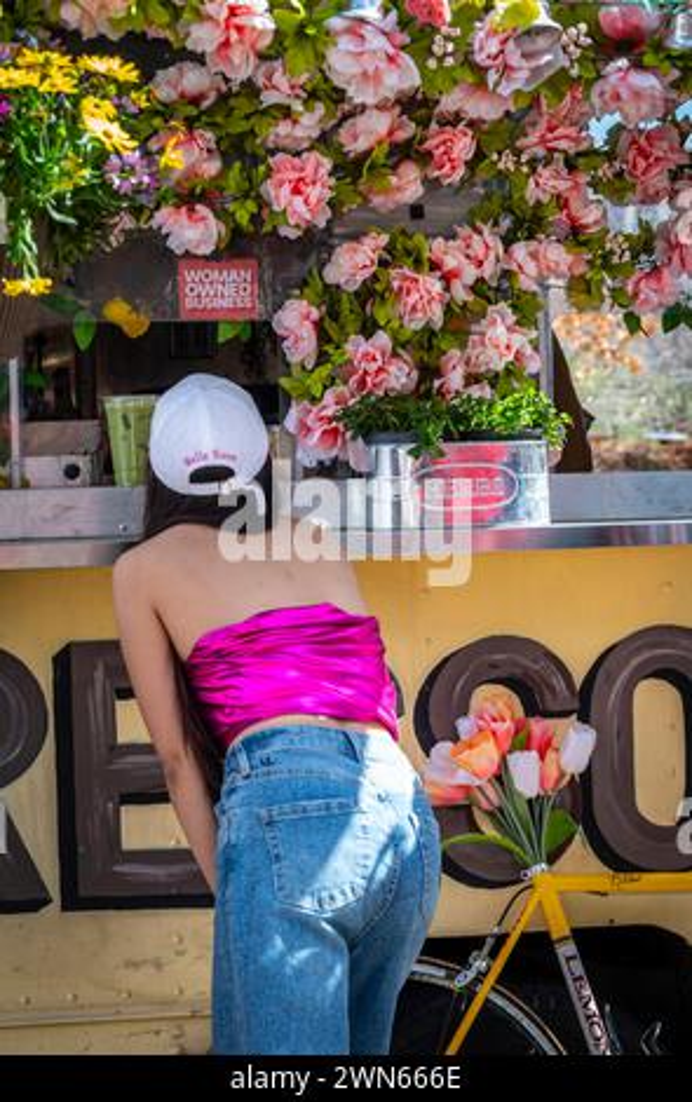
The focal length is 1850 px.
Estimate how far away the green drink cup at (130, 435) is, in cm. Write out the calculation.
Endpoints: (130, 394), (130, 486)
True size ≈ 21.1 cm
Apparent size = 486 - 394 = 92 px
Distance from the camera = focal length * true size / apparent size = 1850 * 21.1 / 92 = 424.3 cm
